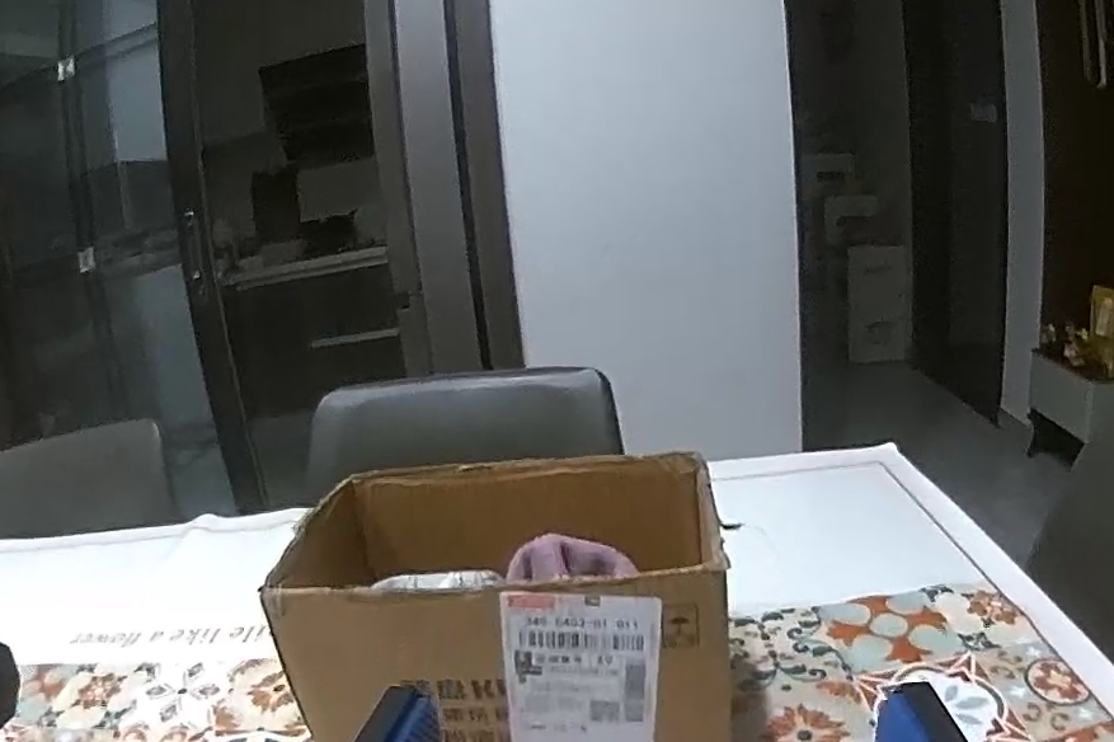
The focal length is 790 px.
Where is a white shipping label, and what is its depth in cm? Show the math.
Position in the image: (577, 653)
Edges: (506, 688), (656, 693)
Apparent span = sqrt((656 - 506)^2 + (693 - 688)^2) = 150 px
True span ≈ 7.3 cm
Depth = focal length * true span / apparent span = 790 * 7.3 / 150 = 38.4 cm
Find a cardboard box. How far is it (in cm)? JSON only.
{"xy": [626, 715], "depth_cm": 37.8}
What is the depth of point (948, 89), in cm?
287.4
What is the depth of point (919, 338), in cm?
355.9
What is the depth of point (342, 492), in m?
0.467
